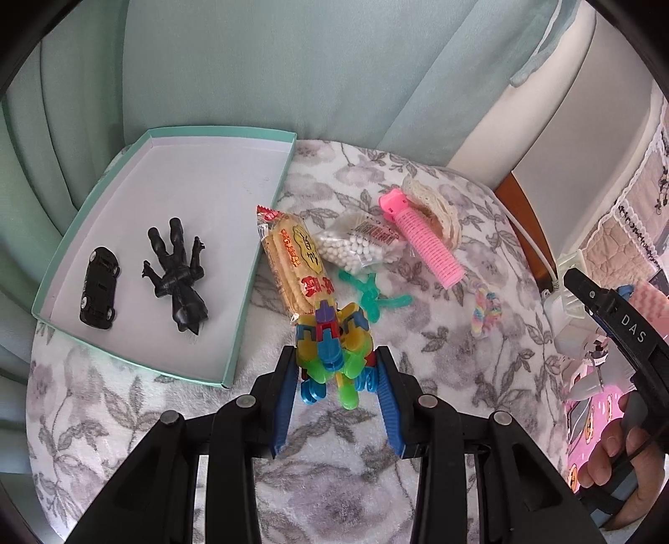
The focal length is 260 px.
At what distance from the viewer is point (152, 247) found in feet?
0.59

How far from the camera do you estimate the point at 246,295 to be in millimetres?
173

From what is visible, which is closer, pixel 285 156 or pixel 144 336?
pixel 144 336

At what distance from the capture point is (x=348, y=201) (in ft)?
0.91

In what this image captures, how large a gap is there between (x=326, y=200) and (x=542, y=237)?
0.32 m

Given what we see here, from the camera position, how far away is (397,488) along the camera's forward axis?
0.15 metres

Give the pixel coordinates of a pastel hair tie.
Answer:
(485,310)

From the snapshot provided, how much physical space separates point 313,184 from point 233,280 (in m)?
0.15

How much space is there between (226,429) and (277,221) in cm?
15.3

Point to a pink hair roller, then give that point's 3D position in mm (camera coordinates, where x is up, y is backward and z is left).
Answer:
[422,239], at (43, -214, -80)

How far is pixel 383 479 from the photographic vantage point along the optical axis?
152 millimetres

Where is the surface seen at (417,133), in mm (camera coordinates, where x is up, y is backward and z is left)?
(220, -303, -121)

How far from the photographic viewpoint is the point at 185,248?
209 mm

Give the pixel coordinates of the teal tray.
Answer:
[251,276]

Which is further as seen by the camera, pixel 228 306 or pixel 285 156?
pixel 285 156

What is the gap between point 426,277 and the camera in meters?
0.25

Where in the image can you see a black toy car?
[99,290]

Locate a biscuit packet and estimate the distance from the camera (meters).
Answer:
(295, 264), 0.178 meters

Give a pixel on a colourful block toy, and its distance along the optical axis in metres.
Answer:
[335,347], 0.101 metres

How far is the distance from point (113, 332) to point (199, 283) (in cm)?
9.4

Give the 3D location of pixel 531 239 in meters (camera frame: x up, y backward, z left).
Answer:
(0.069, -0.279, -0.281)

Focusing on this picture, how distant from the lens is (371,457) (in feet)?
0.53

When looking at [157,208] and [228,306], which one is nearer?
[228,306]
